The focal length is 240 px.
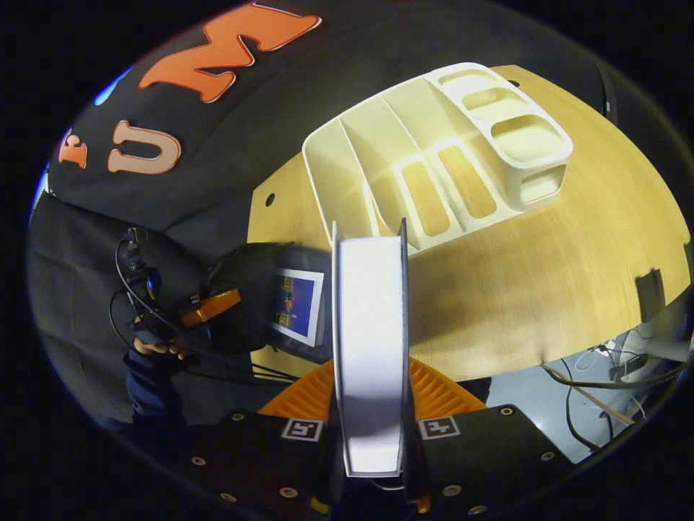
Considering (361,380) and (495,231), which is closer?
(361,380)

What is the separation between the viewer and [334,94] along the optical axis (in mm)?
459

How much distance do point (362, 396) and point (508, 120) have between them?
0.325m

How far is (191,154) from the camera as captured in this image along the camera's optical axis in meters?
0.565

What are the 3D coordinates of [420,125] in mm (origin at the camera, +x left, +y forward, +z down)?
(-118, 317, -261)

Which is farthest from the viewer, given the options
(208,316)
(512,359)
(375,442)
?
(208,316)

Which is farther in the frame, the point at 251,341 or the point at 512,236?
the point at 251,341

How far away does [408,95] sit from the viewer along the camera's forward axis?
254 mm

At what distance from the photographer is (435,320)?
32.0 centimetres

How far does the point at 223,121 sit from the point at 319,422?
2.433ft

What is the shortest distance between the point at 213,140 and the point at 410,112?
0.591m

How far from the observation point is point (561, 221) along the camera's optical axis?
0.216 meters

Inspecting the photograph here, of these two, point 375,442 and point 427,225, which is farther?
point 427,225

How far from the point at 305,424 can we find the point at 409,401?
49mm

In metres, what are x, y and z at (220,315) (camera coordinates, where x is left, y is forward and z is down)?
(0.222, 0.352, 0.105)

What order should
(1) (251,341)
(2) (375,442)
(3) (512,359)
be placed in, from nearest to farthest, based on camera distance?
(2) (375,442)
(3) (512,359)
(1) (251,341)

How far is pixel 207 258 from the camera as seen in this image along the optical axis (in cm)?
103.0

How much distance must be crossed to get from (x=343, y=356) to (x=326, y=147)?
377 mm

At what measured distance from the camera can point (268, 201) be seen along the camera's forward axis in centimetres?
75.8

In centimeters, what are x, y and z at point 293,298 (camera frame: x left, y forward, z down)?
(11.4, 47.4, 9.0)

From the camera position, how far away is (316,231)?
544 millimetres

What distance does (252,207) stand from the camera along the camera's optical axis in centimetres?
84.0

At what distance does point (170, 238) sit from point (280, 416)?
3.968ft
